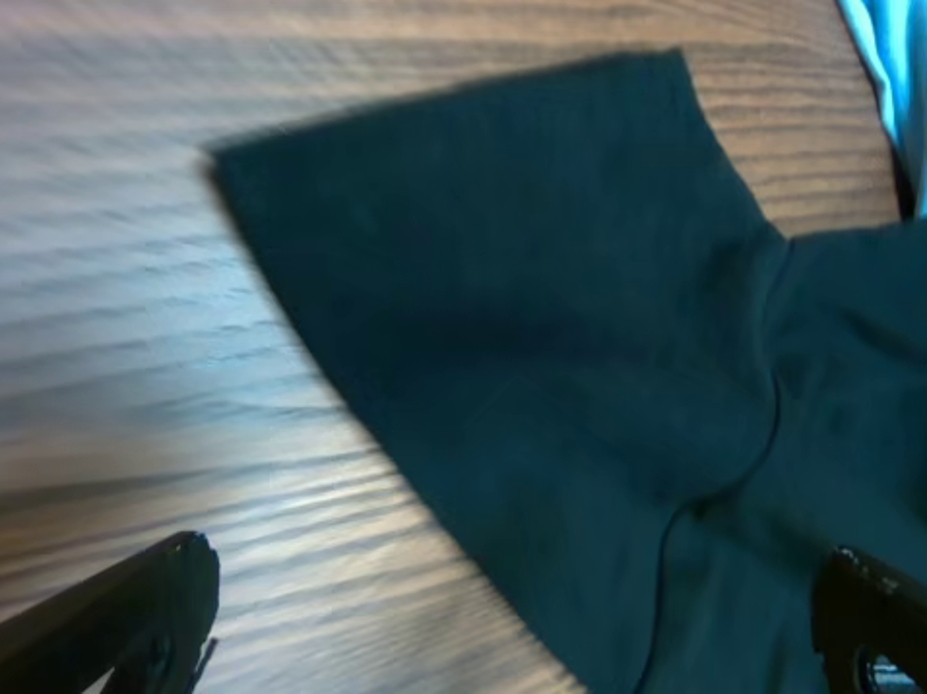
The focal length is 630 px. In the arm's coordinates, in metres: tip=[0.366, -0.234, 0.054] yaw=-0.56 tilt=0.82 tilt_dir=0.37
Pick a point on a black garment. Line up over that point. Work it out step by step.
Black garment: at (675, 396)
Going straight down, the gripper lands at: (364, 524)
Gap right in the picture ≈ 0.098 m
Gap up in the picture ≈ 0.036 m
Picture right, in the arm's axes = (cos(yaw), sin(yaw)) = (cos(-0.56), sin(-0.56)) = (0.847, -0.531)
Picture up, in the arm's axes = (-sin(yaw), cos(yaw)) = (0.531, 0.847)
Move = gap right × picture right + gap up × picture up = 0.098 × (0.847, -0.531) + 0.036 × (0.531, 0.847) = (0.102, -0.022) m
New position = tip + move = (0.366, -0.234) + (0.102, -0.022) = (0.468, -0.256) m
Distance to move = √(0.102² + (-0.022)²) = 0.104 m
Already lined up (within 0.02 m)? 0.104 ≥ 0.02, so no
